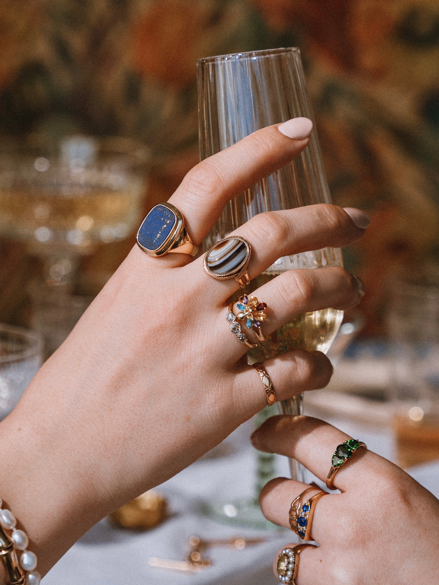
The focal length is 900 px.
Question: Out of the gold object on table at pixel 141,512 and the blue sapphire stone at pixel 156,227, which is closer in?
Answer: the blue sapphire stone

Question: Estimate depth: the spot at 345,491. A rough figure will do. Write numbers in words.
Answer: thirty-three centimetres

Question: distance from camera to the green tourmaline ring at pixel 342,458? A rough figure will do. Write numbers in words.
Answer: thirty-three centimetres

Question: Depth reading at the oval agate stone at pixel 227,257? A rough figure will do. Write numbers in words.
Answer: thirty centimetres

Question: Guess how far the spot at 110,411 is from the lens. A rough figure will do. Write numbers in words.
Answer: thirty-two centimetres

